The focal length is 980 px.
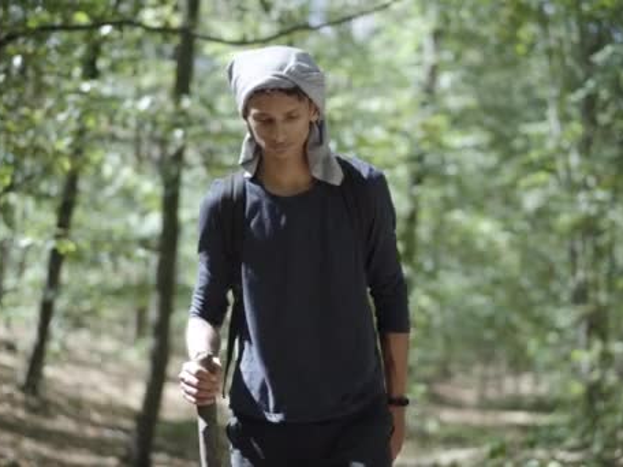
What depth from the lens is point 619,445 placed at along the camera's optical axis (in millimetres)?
8218

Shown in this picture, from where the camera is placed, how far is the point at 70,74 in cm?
663

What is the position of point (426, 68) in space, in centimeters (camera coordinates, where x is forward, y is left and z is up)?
(1676, -198, 283)

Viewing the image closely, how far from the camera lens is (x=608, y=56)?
866 centimetres

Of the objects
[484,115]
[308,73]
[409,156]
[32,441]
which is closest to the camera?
[308,73]

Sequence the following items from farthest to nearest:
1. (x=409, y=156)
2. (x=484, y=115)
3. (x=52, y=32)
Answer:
(x=484, y=115) → (x=409, y=156) → (x=52, y=32)

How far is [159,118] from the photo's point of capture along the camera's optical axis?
7394 millimetres

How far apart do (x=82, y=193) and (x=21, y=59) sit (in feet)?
23.2

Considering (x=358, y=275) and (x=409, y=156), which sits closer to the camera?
(x=358, y=275)

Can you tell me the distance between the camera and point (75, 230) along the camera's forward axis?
33.3ft

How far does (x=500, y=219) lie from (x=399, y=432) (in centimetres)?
1621

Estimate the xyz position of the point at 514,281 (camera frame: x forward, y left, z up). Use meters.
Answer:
(20.48, -4.27, -1.02)

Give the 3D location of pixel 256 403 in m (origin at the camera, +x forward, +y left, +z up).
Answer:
(2.81, 0.16, -0.49)

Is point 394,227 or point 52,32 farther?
point 52,32

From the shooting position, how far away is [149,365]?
35.8 feet

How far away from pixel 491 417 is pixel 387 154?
17519mm

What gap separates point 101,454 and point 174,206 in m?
3.16

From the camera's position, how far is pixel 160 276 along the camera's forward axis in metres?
10.7

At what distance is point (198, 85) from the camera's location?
12.0m

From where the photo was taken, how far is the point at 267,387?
110 inches

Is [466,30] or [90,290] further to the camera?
[466,30]

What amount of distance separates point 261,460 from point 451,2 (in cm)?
994

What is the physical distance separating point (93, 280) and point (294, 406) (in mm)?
11191
